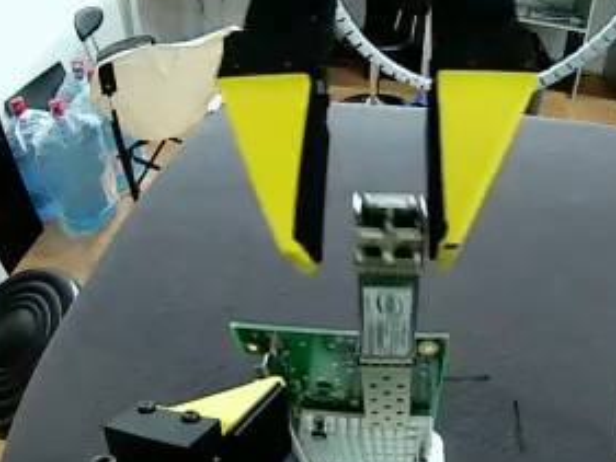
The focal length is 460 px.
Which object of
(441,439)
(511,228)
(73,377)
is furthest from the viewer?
(511,228)

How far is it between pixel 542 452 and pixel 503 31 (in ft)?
0.771

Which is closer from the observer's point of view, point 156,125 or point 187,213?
point 187,213

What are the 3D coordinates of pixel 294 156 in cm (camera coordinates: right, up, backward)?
(-0.4, 1.8, -11.1)

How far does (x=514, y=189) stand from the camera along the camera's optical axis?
16.23 inches

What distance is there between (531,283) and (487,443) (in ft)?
0.466

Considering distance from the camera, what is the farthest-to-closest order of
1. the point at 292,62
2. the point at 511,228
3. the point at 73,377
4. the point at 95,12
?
1. the point at 95,12
2. the point at 511,228
3. the point at 73,377
4. the point at 292,62

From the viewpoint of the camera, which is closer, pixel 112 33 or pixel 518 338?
pixel 518 338

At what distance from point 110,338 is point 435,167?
30.6cm

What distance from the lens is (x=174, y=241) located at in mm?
404

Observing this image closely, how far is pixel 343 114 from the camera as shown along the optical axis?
0.547m

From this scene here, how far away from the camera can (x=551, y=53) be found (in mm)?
2272

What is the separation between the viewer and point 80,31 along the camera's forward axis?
6.179 ft

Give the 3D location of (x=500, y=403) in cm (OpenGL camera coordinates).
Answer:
(11.4, -11.0, -25.5)

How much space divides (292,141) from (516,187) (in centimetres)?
36.5

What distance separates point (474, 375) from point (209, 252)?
235 millimetres

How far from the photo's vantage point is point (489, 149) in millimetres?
105

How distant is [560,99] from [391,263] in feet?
8.639

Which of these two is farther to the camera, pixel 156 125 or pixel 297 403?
pixel 156 125

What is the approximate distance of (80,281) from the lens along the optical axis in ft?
4.912

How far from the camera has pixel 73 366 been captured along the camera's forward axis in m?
0.311

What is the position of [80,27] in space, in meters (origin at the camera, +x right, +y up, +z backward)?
(-1.175, 0.919, -1.884)

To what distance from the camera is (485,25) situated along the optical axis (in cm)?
10.9
